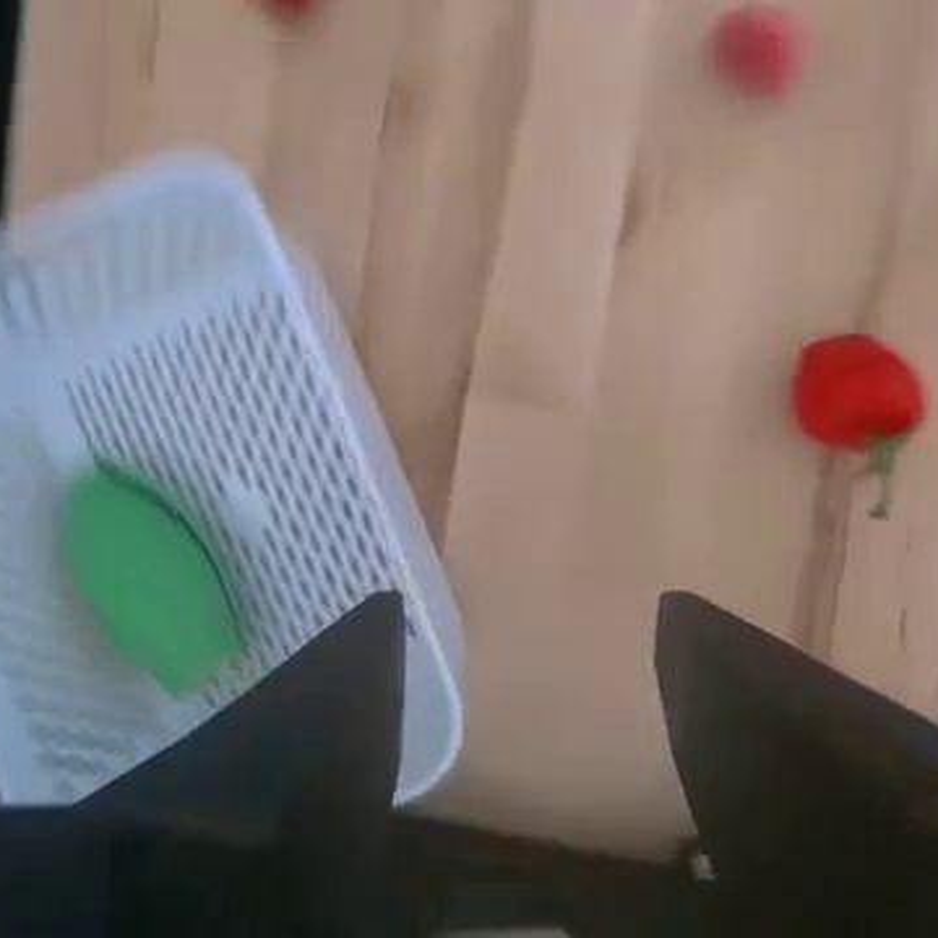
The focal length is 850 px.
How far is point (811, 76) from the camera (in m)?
0.291
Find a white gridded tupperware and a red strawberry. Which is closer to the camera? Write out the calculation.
White gridded tupperware: at (118, 334), depth ~ 32.6 cm
Red strawberry: at (756, 42), depth ~ 27.8 cm
Comparison: 27.8 < 32.6
Closer: red strawberry
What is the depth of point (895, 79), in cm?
28.7
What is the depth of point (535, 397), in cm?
31.5
